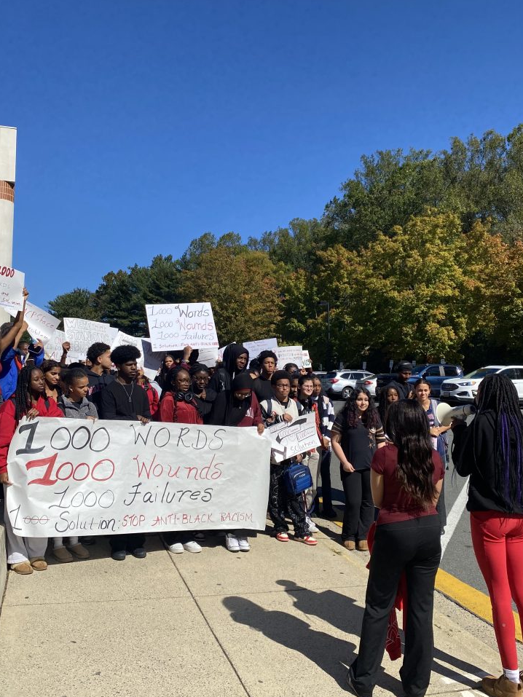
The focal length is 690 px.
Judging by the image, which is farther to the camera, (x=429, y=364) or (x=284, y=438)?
(x=429, y=364)

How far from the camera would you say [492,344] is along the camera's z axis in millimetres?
42059

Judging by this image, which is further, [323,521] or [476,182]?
[476,182]

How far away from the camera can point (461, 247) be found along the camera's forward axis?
4298 cm

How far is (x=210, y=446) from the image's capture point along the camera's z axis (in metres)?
6.16

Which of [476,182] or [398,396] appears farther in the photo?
[476,182]

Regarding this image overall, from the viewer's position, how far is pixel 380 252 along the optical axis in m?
42.5

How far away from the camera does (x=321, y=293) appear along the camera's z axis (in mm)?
54598

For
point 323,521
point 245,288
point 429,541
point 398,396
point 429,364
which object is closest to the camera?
point 429,541

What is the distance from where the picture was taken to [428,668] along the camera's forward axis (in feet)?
12.3

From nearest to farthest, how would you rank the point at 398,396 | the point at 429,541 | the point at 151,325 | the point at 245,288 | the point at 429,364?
the point at 429,541
the point at 398,396
the point at 151,325
the point at 429,364
the point at 245,288

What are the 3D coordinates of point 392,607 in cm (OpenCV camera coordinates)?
(72, 142, 385)

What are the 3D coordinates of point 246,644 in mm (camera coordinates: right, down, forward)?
(-93, 1830, 4343)

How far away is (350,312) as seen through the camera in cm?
4860

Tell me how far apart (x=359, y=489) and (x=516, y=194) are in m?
54.4

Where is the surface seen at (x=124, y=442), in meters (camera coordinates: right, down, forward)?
(-1.13, 0.77, 5.67)

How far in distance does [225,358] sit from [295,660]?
17.8ft

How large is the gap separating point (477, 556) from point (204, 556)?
2734 millimetres

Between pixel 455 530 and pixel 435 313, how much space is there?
106ft

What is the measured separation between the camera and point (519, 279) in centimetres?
3473

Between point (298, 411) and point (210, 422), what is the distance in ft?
3.02

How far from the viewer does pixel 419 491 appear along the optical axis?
12.2ft

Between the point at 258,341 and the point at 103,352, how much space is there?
3873 mm
